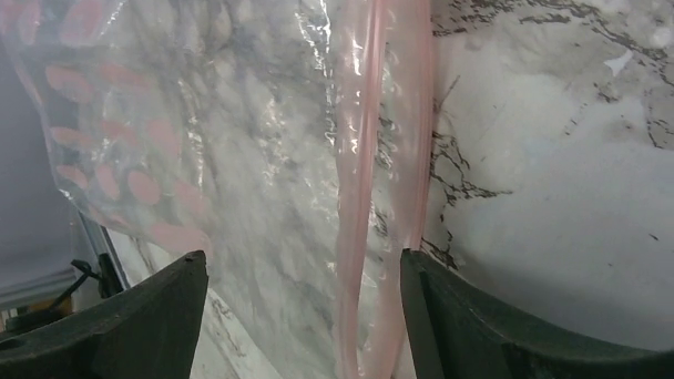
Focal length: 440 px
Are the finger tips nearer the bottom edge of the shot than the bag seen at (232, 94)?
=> Yes.
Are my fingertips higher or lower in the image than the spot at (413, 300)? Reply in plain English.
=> In the image, the fingertips appear higher than the spot at (413, 300).
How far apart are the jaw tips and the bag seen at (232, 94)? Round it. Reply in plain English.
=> 14 cm, roughly.
